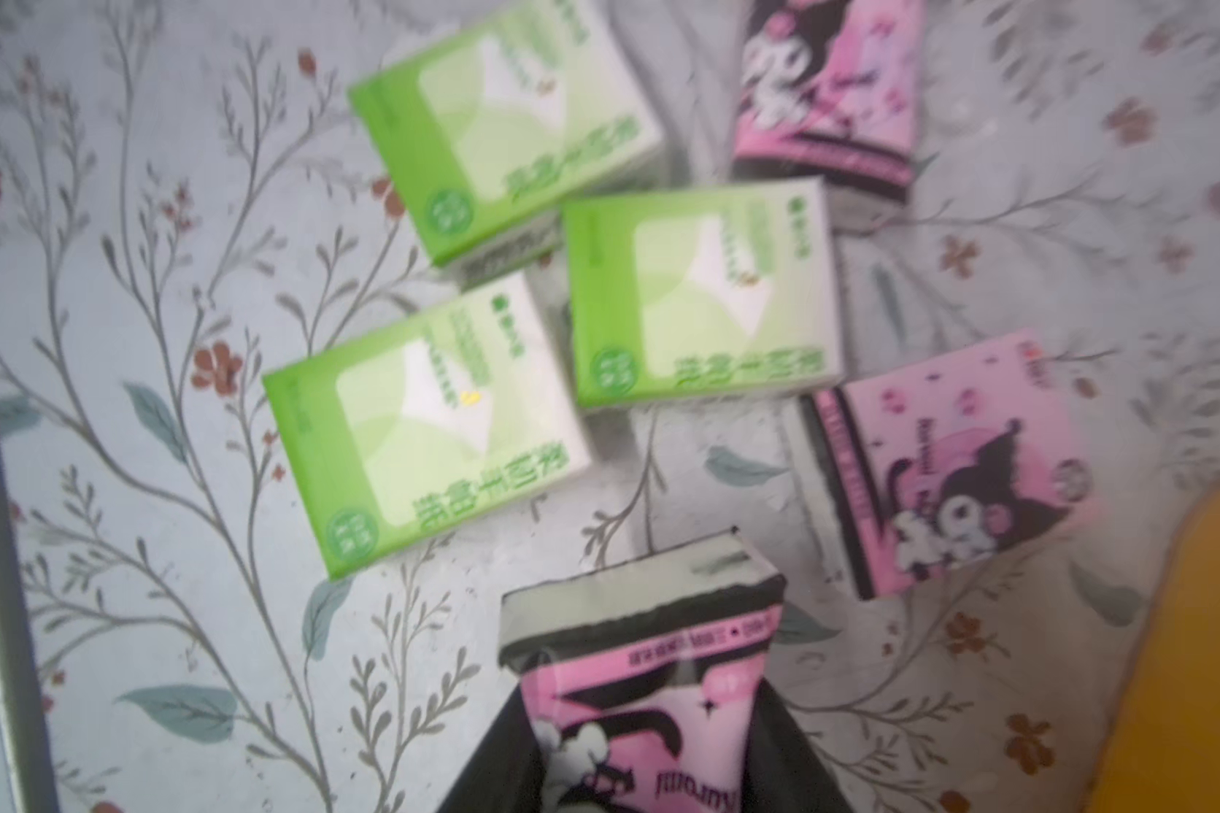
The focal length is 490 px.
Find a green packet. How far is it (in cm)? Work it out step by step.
Location: (431, 427)
Edge pixels: (294, 479), (562, 369)
Apparent size = sqrt((562 - 294)**2 + (479 - 369)**2) = 290 px
True size ~ 7.2 cm
Distance = focal length * true size / apparent size = 490 * 7.2 / 290 = 12.2 cm
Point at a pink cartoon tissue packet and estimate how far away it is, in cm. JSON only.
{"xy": [951, 469], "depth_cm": 13.0}
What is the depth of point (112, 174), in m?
0.15
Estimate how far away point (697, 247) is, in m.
0.13
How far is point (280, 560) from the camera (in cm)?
14.7
